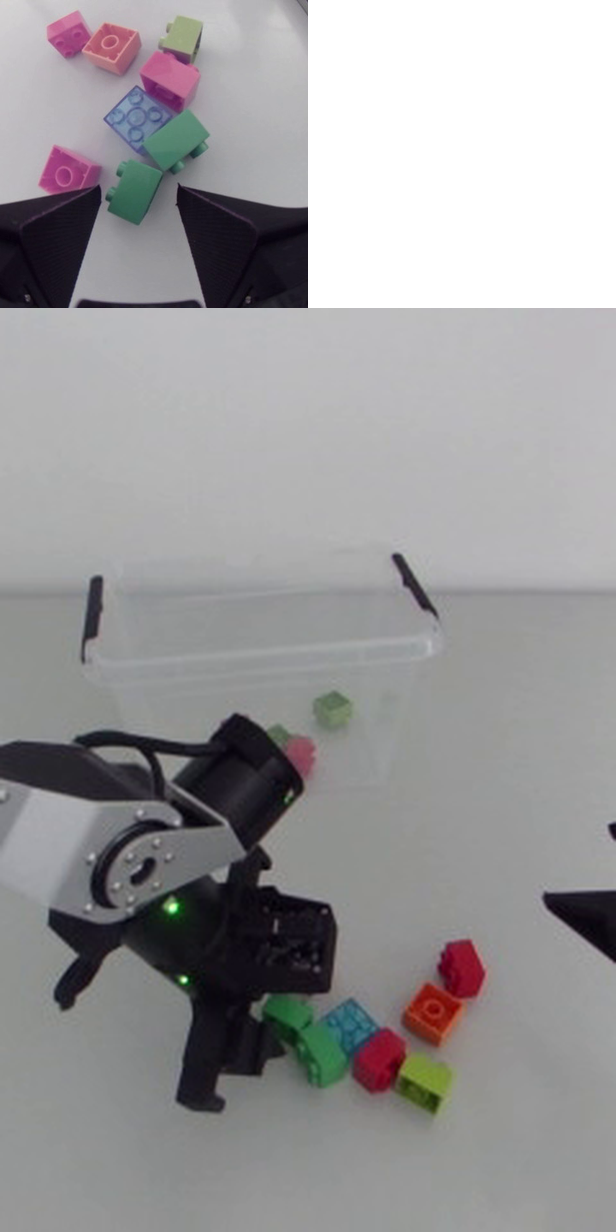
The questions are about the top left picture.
Input: Which object, the point at [106, 269] or the green brick at [132, 192], has more distance to the camera? Tell me briefly.
Output: The point at [106, 269] is more distant.
Input: distance camera the point at [146, 288]
Roughly is fine. Tell me briefly.
Output: Maybe 5 in.
Input: I need to know which is nearer the camera, the point at [108, 173] or the point at [5, 49]. Tell me briefly.
Output: Pretty sure it's the point at [108, 173].
Input: For this image, determine the depth of the point at [179, 63]. Roughly is fine. Tell me briefly.
Output: Depth: 4 in.
Input: From the camera, how far is the point at [303, 139]? Roughly is fine. Tell me briefly.
Output: Approximately 5 in.
Input: What depth would a depth sensor at the camera report for the point at [196, 44]? Roughly is fine. Tell me briefly.
Output: Close to 5 in.
